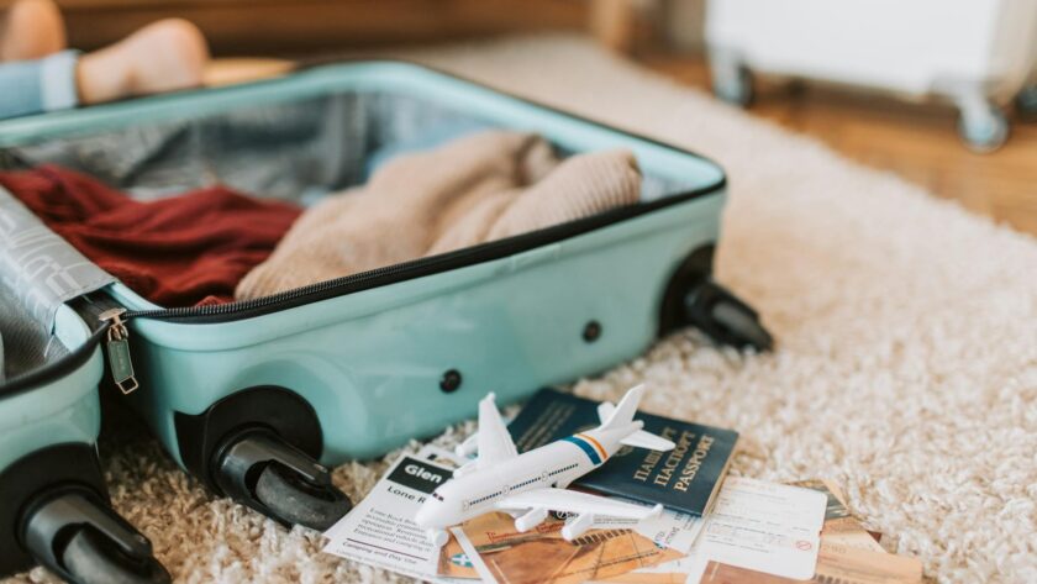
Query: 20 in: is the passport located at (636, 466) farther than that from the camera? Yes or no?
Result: Yes
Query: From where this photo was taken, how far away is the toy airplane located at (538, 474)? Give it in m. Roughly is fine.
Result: Approximately 0.70 m
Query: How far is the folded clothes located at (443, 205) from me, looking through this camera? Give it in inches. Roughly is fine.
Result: Approximately 36 in
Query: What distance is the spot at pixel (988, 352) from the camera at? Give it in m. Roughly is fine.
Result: Approximately 0.88 m
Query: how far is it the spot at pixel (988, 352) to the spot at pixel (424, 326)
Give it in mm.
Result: Approximately 371 mm
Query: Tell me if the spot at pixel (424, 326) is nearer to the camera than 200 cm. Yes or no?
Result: Yes
